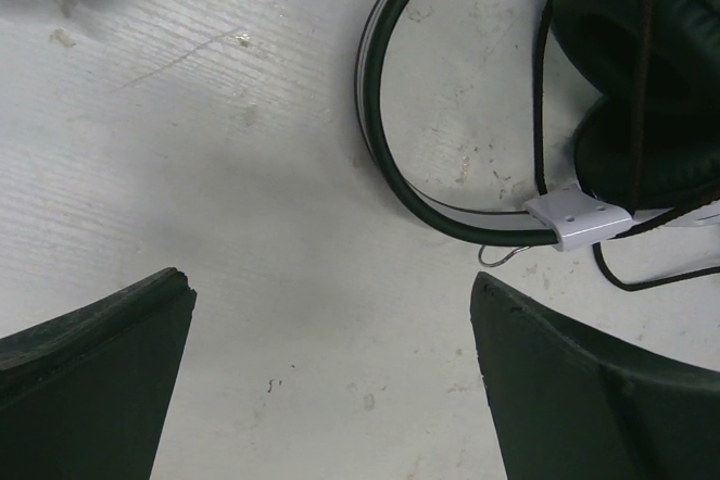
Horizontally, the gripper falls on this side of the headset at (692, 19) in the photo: left
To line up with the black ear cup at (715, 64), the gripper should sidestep right.
